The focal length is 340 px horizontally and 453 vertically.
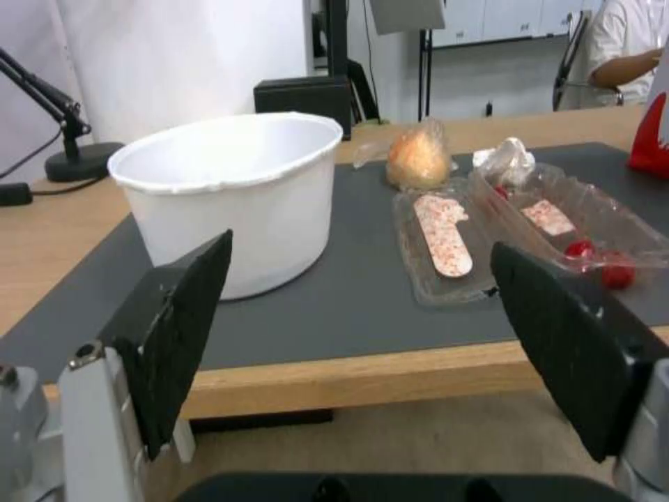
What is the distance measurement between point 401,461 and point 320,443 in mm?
264

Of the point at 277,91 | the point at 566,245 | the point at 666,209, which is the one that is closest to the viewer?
the point at 566,245

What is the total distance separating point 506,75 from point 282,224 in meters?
3.23

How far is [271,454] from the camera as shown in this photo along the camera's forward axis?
1.10 meters

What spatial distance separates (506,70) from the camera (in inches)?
113.66

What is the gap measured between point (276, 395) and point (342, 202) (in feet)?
0.86

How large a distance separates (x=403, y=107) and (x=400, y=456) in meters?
2.43

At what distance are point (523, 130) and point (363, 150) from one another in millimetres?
362

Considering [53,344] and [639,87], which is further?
[639,87]

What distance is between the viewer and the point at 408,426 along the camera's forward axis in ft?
3.74

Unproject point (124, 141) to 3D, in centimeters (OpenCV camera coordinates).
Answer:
(-52.8, -21.0, 84.1)

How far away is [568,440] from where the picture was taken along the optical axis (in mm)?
1066

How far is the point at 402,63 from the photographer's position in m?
2.84

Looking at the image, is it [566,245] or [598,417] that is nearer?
[598,417]

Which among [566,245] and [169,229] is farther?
[566,245]

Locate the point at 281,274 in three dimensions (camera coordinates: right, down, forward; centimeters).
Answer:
(-5.0, 1.5, 31.6)

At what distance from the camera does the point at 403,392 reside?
0.835ft

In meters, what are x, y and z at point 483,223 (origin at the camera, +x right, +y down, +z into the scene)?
(0.169, -0.025, 0.379)

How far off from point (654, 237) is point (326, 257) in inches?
11.41

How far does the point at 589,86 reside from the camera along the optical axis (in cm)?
180.8

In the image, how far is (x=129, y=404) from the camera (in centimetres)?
7.3

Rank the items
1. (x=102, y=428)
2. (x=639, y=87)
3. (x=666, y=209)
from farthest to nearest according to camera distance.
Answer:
(x=639, y=87), (x=666, y=209), (x=102, y=428)

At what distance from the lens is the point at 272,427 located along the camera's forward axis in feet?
3.85
